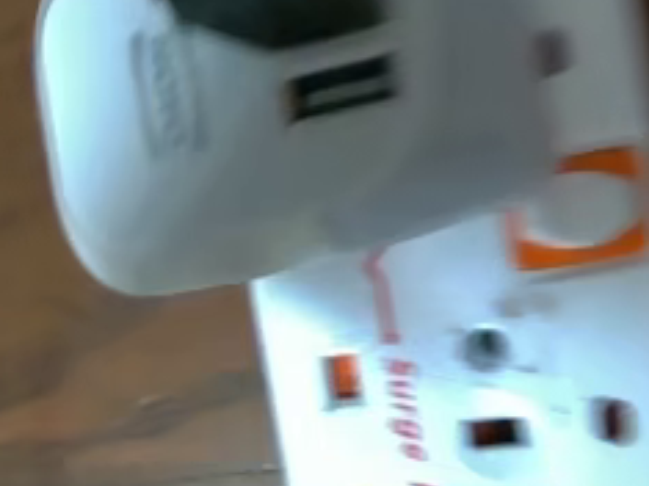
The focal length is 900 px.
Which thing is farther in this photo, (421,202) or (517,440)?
(517,440)

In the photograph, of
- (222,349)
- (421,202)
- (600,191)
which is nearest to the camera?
(421,202)

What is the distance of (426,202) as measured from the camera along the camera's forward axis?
10.7cm

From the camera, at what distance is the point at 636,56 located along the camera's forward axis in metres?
0.132

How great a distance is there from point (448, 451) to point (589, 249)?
3.7 cm

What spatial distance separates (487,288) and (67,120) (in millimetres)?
64

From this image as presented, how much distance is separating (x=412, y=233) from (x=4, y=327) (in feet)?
0.382

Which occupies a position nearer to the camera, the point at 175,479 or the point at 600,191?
the point at 600,191

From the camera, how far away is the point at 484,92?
0.102 metres

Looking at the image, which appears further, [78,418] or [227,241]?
[78,418]

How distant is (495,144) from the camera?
0.104m

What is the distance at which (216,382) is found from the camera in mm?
178

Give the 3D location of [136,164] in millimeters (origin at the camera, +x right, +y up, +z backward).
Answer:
(-24, 10, -114)

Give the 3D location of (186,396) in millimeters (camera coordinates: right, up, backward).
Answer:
(-28, -31, -180)

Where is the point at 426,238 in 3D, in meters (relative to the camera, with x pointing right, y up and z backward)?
(0.015, 0.001, -0.134)

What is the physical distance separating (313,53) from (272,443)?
9.3cm

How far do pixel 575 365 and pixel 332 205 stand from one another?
49mm

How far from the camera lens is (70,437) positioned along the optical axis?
18.9 centimetres

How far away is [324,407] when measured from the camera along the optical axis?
14.4cm

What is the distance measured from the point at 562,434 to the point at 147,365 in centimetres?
8.7

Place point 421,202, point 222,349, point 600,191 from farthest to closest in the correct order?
point 222,349, point 600,191, point 421,202

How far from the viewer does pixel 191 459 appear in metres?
0.181

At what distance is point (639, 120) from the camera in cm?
13.3
